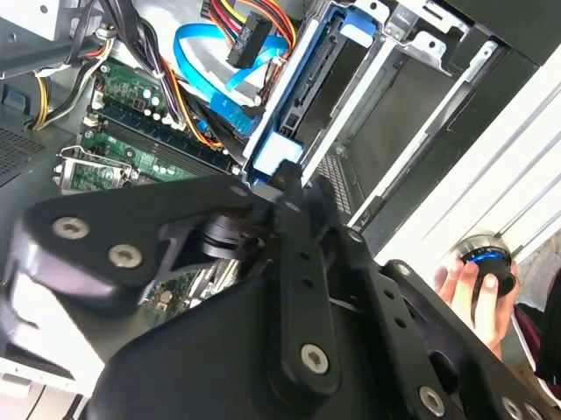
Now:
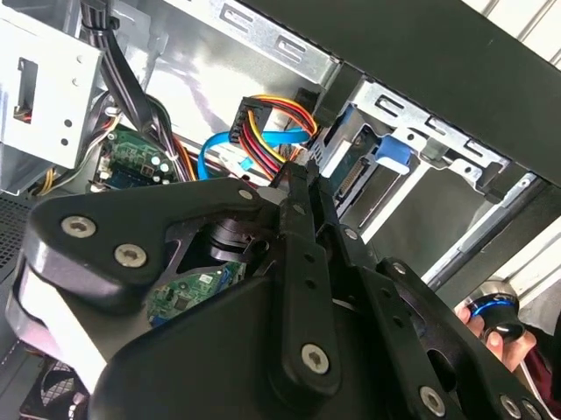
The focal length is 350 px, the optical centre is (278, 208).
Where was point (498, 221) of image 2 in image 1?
[463, 99]
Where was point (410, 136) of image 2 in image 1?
[373, 5]
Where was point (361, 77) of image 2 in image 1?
out of view
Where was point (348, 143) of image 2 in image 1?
[316, 23]
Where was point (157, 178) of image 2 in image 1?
[148, 113]
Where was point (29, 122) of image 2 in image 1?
out of view
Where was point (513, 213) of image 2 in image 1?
[476, 86]
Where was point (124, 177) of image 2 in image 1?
[116, 110]
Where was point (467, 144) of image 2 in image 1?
[426, 5]
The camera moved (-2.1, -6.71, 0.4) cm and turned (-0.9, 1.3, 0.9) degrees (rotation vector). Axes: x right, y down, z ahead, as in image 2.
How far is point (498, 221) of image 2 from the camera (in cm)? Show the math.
In image 1: (463, 99)
Lens distortion: small
Without the rotation = (463, 99) rotated by (0.9, -1.3, -0.9) degrees = (452, 91)
Disparity in y = 91 - 221 = -130 px
Pixels from centre = 91 - 208 = -117 px
Depth = (focal length * move down - pixels from centre * move ahead) / disparity = (350 * (-6.71) - (-117) * 0.4) / (-130) = (-2348.5 - (-46.8)) / (-130) = -2301.7 / (-130) = 17.7 cm
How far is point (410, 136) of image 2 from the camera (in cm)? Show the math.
In image 1: (373, 5)
Lens distortion: small
Without the rotation = (373, 5) rotated by (0.9, -1.3, -0.9) degrees = (362, -3)
Disparity in y = -3 - 136 = -139 px
Pixels from centre = -3 - 208 = -211 px
Depth = (focal length * move down - pixels from centre * move ahead) / disparity = (350 * (-6.71) - (-211) * 0.4) / (-139) = (-2348.5 - (-84.4)) / (-139) = -2264.1 / (-139) = 16.3 cm
